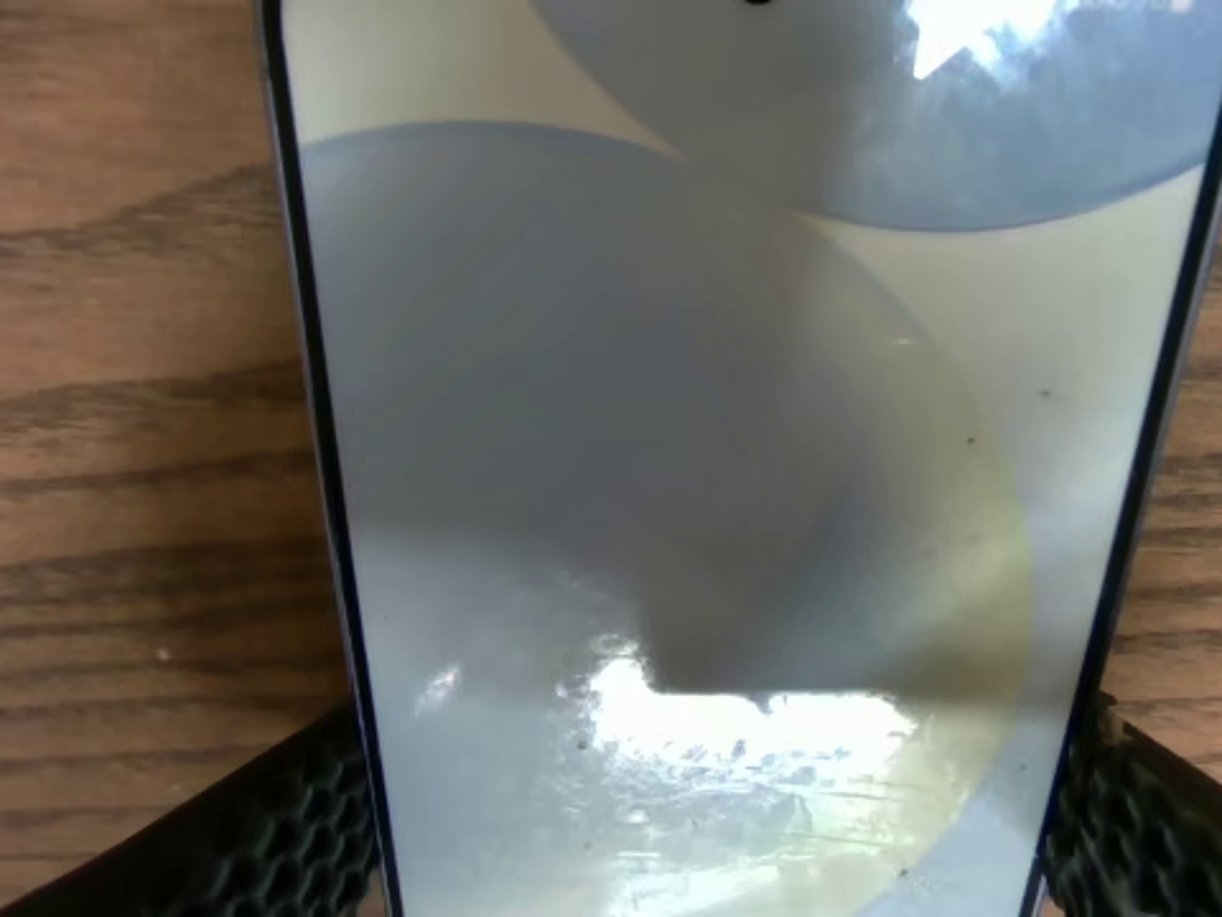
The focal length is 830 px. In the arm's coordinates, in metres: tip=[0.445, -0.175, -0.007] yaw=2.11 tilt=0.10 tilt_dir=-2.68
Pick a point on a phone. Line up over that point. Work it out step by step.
Phone: pixel (754, 258)
Going straight down, the gripper lands at: (684, 753)
Gap right in the picture ≈ 0.006 m
Gap up in the picture ≈ 0.057 m
Picture right, in the arm's axes = (cos(yaw), sin(yaw)) = (cos(2.11), sin(2.11)) = (-0.513, 0.858)
Picture up, in the arm's axes = (-sin(yaw), cos(yaw)) = (-0.858, -0.513)
Move = gap right × picture right + gap up × picture up = 0.006 × (-0.513, 0.858) + 0.057 × (-0.858, -0.513) = (-0.052, -0.024) m
New position = tip + move = (0.445, -0.175) + (-0.052, -0.024) = (0.393, -0.199) m
Length of the move = √((-0.052)² + (-0.024)²) = 0.057 m
Lined up before the move (within 0.02 m)? 0.057 ≥ 0.02, so no
